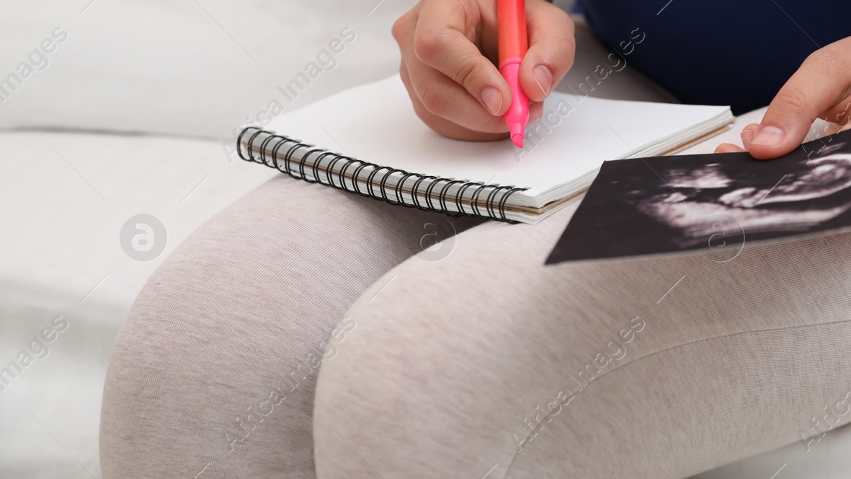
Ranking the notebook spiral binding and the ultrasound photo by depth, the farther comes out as the notebook spiral binding.
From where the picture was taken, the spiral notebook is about 57 cm away.
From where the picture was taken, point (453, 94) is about 58 cm away.
